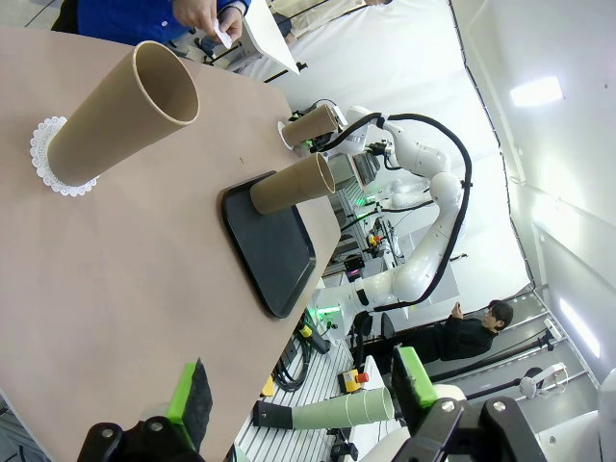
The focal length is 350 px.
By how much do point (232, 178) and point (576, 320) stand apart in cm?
377.8

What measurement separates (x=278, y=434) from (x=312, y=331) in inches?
13.62

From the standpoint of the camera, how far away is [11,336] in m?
0.205

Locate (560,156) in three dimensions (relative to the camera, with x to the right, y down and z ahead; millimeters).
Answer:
(2351, -738, 2515)

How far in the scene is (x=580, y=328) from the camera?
2650 mm

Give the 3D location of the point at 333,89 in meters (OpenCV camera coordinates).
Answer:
(0.287, -1.387, 3.063)

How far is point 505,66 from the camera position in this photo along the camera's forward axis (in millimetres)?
2866

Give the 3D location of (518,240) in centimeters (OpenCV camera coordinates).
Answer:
(237.4, 3.1, 334.9)

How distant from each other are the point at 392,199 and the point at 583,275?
2.136 m

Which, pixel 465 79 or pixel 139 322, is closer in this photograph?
pixel 139 322

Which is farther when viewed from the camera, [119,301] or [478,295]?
[478,295]

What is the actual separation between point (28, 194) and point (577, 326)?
13.354 ft

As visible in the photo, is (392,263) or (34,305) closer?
(34,305)

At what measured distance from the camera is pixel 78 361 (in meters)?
0.261

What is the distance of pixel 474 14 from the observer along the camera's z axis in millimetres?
2958

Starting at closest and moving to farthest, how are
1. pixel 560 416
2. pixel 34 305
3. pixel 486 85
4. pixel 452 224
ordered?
pixel 34 305
pixel 452 224
pixel 560 416
pixel 486 85

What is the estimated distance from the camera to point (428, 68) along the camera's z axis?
2.866 m

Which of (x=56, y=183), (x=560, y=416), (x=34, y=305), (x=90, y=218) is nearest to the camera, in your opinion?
(x=34, y=305)

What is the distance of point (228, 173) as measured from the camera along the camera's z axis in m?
0.647

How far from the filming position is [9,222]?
0.232m

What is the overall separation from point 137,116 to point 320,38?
10.240 feet

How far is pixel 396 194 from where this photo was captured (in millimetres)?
2834

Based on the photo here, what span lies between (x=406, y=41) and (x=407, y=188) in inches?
53.96
